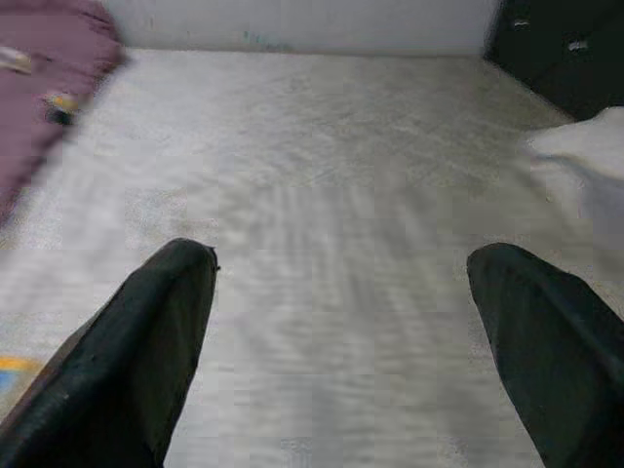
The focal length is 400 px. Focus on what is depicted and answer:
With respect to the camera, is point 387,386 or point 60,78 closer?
point 387,386

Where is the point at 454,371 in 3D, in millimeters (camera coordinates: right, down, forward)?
(163, 161, 452)

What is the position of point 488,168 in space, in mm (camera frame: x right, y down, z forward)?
(369, -131, 825)

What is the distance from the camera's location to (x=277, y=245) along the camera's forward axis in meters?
0.60

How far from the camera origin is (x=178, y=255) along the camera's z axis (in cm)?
8.7

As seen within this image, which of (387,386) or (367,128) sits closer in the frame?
(387,386)

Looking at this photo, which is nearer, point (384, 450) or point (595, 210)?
point (384, 450)

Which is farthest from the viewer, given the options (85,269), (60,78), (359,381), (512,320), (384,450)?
(60,78)

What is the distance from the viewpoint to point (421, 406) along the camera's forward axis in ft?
1.38

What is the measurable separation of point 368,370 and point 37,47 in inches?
46.31

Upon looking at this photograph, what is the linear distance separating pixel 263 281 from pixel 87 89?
75.5cm

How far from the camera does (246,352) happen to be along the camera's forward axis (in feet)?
1.50

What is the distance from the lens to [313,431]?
39.3cm

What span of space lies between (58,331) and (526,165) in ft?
2.68

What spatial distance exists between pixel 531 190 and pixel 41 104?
1.03 m

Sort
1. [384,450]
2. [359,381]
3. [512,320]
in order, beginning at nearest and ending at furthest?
[512,320] → [384,450] → [359,381]

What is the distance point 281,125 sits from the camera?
0.91 metres

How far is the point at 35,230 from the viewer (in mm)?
593

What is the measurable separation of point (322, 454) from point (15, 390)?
1.045 feet

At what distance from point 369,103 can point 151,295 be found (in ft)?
3.42

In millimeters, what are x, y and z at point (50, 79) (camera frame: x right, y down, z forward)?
(-633, -366, 952)

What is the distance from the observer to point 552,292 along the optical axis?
0.07 m

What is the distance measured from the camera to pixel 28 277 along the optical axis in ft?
1.72
